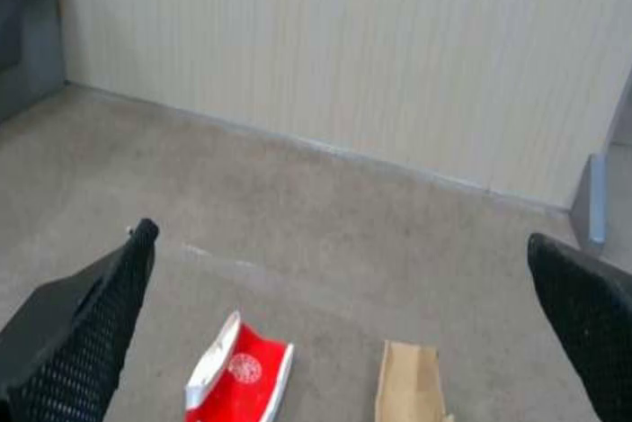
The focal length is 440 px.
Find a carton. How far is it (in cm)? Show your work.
Location: (236, 399)
Edge pixels: (189, 379), (273, 420)
Size in the image = sqrt((273 - 189)^2 + (420 - 379)^2) = 93 px
True size: about 9.9 cm
Depth = focal length * true size / size in the image = 440 * 9.9 / 93 = 46.8 cm
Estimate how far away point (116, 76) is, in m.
1.06
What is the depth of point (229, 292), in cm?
64.8
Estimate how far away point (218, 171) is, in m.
0.90
